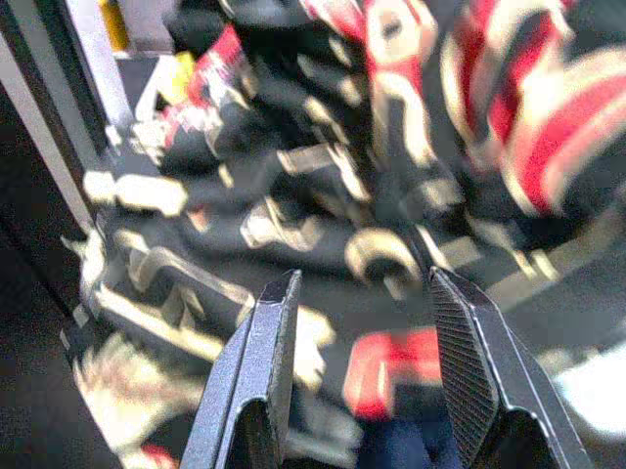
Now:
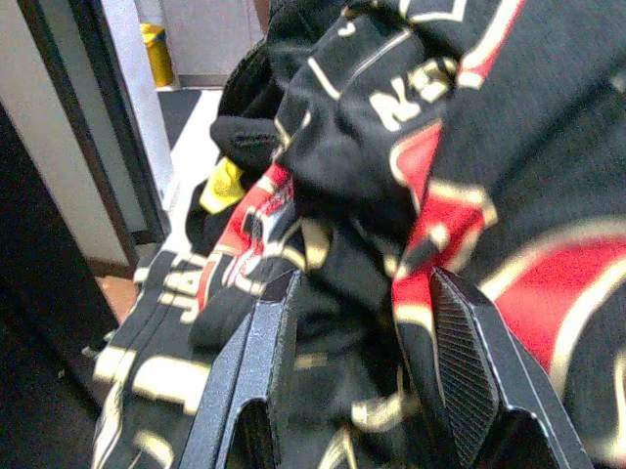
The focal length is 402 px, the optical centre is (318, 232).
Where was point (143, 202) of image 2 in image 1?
hidden
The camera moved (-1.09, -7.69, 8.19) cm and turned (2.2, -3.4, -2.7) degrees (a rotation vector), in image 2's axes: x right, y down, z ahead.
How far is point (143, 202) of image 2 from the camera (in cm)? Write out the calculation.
In image 1: hidden, so can't triangulate
Depth by eye ≈ 106.6 cm
